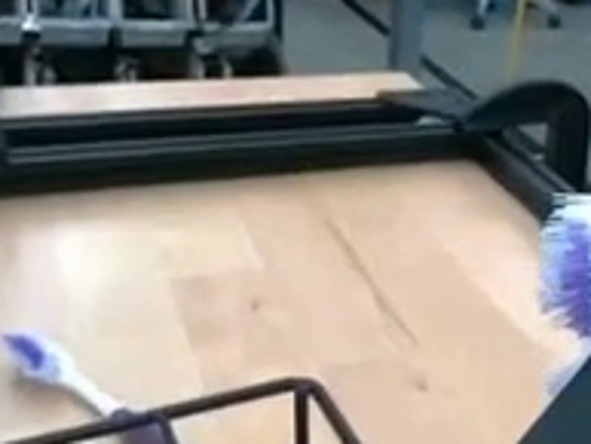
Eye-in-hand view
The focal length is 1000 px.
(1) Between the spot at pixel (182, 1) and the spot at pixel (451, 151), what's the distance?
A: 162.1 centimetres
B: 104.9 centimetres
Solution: A: 162.1 centimetres
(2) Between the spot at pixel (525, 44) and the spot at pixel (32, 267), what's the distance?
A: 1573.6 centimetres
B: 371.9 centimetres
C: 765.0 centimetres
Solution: B: 371.9 centimetres
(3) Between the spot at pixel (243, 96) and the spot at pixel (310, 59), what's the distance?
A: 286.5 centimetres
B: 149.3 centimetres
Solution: A: 286.5 centimetres
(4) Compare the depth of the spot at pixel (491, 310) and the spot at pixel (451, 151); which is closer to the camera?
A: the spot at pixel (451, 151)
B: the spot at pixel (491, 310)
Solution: B: the spot at pixel (491, 310)
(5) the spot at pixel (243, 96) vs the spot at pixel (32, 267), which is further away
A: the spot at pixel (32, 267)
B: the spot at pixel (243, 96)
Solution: B: the spot at pixel (243, 96)
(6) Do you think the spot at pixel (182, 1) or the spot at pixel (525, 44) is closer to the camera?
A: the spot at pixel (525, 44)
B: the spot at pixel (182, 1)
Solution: B: the spot at pixel (182, 1)
